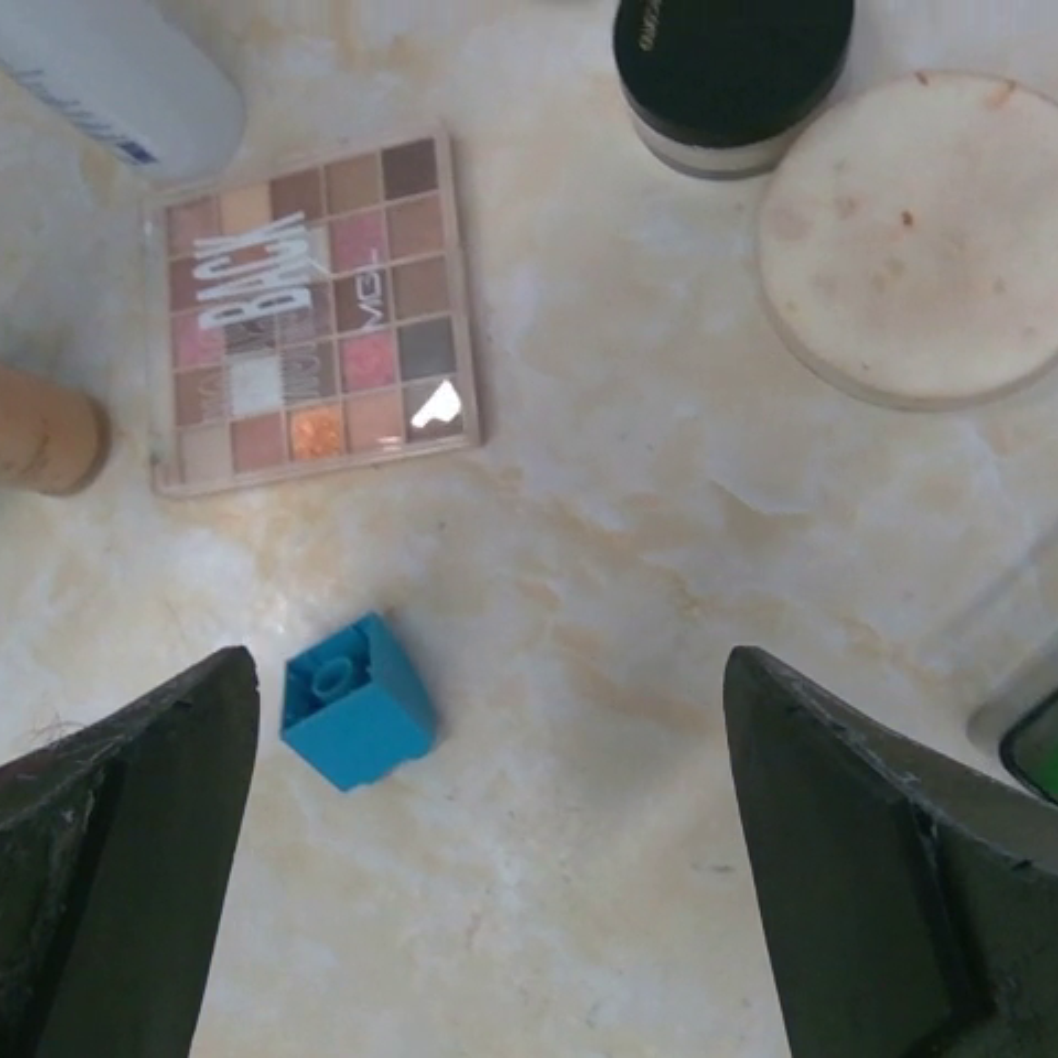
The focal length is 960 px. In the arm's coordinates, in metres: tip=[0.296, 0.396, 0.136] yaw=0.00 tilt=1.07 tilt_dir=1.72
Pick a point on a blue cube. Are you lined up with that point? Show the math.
Blue cube: pixel (355, 704)
Going straight down, the gripper lands at: (609, 685)
Gap right in the picture ≈ -0.062 m
Gap up in the picture ≈ -0.006 m
Picture right, in the arm's axes = (cos(yaw), sin(yaw)) = (cos(0.00), sin(0.00)) = (1.000, 0.000)
Picture up, in the arm's axes = (-sin(yaw), cos(yaw)) = (0.000, 1.000)
Move = gap right × picture right + gap up × picture up = -0.062 × (1.000, 0.000) + (-0.006) × (0.000, 1.000) = (-0.062, -0.006) m
Goal = tip + move = (0.296, 0.396) + (-0.062, -0.006) = (0.234, 0.390) m
Distance to move = √((-0.062)² + (-0.006)²) = 0.062 m
Lined up (within 0.02 m)? 0.062 ≥ 0.02, so no
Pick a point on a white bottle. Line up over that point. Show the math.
White bottle: pixel (98, 56)
Going straight down, the gripper lands at: (609, 685)
Gap right in the picture ≈ -0.127 m
Gap up in the picture ≈ 0.167 m
Picture right, in the arm's axes = (cos(yaw), sin(yaw)) = (cos(0.00), sin(0.00)) = (1.000, 0.000)
Picture up, in the arm's axes = (-sin(yaw), cos(yaw)) = (0.000, 1.000)
Move = gap right × picture right + gap up × picture up = -0.127 × (1.000, 0.000) + 0.167 × (0.000, 1.000) = (-0.127, 0.167) m
Goal = tip + move = (0.296, 0.396) + (-0.127, 0.167) = (0.169, 0.563) m
Distance to move = √((-0.127)² + 0.167²) = 0.210 m
Already lined up (within 0.02 m)? 0.210 ≥ 0.02, so no
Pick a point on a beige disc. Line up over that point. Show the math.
Beige disc: pixel (940, 208)
Going straight down, the gripper lands at: (609, 685)
Gap right in the picture ≈ 0.090 m
Gap up in the picture ≈ 0.119 m
Picture right, in the arm's axes = (cos(yaw), sin(yaw)) = (cos(0.00), sin(0.00)) = (1.000, 0.000)
Picture up, in the arm's axes = (-sin(yaw), cos(yaw)) = (0.000, 1.000)
Move = gap right × picture right + gap up × picture up = 0.090 × (1.000, 0.000) + 0.119 × (0.000, 1.000) = (0.090, 0.119) m
Goal = tip + move = (0.296, 0.396) + (0.090, 0.119) = (0.386, 0.515) m
Distance to move = √(0.090² + 0.119²) = 0.149 m
Already lined up (within 0.02 m)? 0.149 ≥ 0.02, so no
